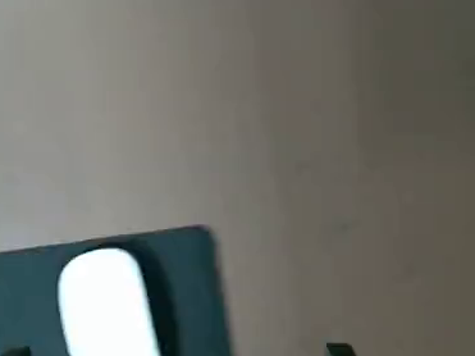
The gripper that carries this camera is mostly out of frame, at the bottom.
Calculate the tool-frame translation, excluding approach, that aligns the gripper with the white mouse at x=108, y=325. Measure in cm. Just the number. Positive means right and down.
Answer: [-6.1, 6.8]
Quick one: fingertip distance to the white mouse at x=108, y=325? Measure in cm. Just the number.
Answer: 19.5
